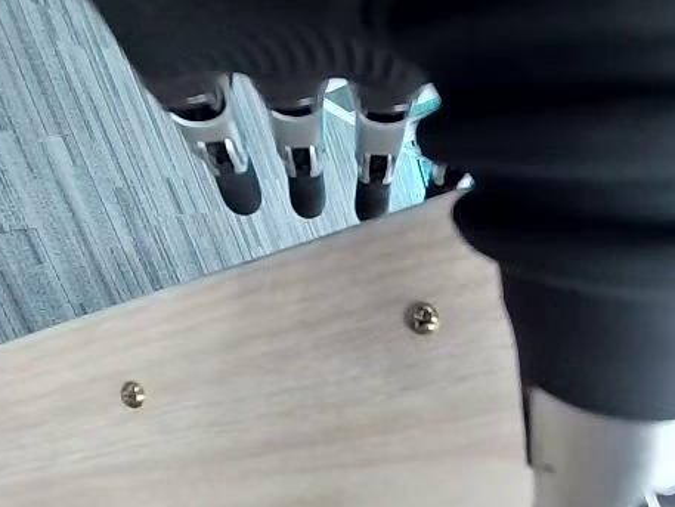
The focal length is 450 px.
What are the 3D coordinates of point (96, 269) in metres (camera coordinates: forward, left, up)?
(0.960, 0.496, -0.036)

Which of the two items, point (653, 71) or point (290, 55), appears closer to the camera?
point (653, 71)

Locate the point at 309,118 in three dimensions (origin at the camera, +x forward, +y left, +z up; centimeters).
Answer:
(12.8, 0.8, 3.7)

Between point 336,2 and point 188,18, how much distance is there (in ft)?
0.061

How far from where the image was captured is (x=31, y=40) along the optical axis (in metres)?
1.033

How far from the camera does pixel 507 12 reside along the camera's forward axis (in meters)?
0.040

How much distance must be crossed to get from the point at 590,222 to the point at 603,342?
1.2cm

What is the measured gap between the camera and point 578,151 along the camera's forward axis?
0.041m

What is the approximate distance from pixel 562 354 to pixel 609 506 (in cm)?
1.7

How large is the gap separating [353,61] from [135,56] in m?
0.034

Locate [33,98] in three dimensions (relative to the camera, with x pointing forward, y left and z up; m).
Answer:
(0.977, 0.611, 0.308)

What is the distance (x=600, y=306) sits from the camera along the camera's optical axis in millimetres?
44

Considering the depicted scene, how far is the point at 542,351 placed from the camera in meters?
0.049

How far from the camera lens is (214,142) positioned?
14.9 centimetres

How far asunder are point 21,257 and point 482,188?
0.957 metres

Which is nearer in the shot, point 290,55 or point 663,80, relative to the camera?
point 663,80

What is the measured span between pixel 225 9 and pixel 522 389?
57 millimetres

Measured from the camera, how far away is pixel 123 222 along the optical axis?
1081 mm

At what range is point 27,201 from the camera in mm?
874

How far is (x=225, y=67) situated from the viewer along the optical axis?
6.6cm
